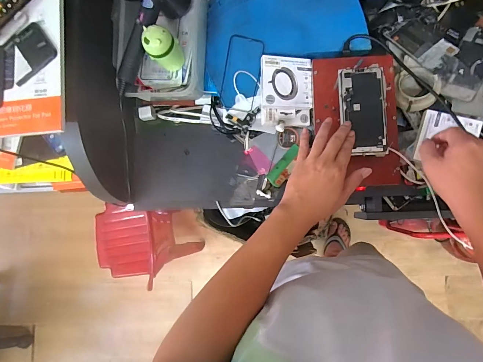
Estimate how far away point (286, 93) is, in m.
0.605
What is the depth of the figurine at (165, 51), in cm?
55.4
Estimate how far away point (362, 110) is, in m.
0.517
